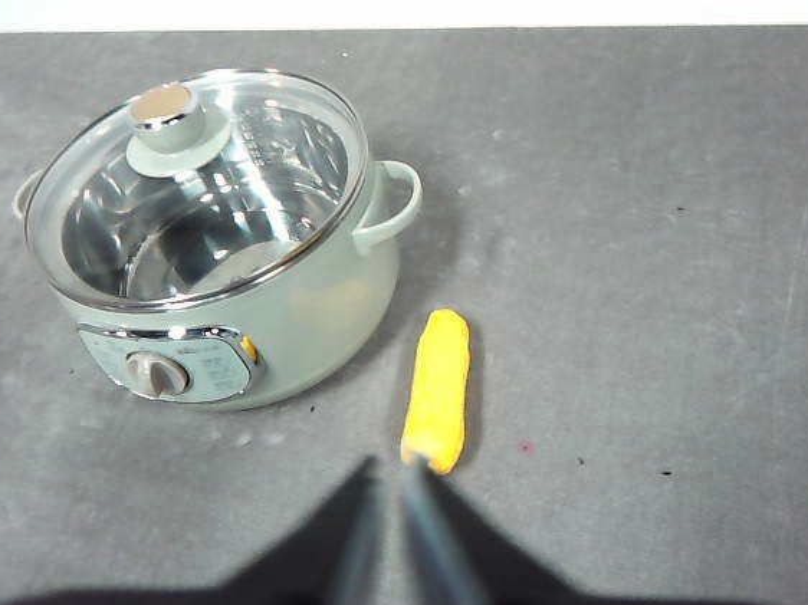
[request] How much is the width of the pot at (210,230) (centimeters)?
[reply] About 21.6 cm, judging by the image.
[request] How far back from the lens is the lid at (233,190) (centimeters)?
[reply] Maybe 52.9 cm.
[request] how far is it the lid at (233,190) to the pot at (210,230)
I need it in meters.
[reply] roughly 0.041 m
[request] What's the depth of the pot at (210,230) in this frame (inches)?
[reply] 21.5 in, roughly.
